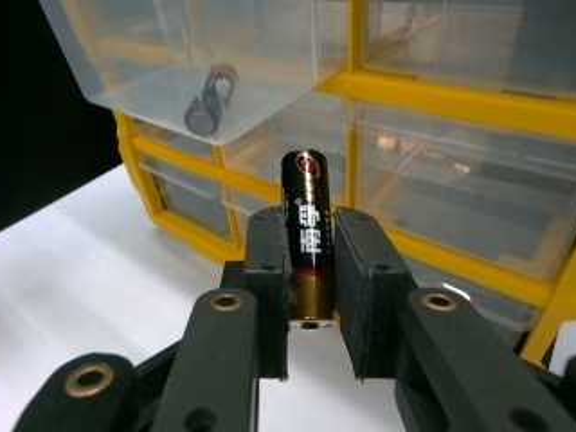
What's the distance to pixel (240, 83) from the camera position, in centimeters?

Pixel (240, 83) sits about 15.2 centimeters away.

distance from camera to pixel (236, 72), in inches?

Looks like 5.8 inches.

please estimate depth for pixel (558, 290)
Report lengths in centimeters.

It's about 19.6 centimeters away.

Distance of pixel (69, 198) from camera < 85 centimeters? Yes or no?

yes

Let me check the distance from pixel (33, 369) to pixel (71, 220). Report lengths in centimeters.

Best guess: 21.4 centimeters.

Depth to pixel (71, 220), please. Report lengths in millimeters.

Looks like 488 millimeters.

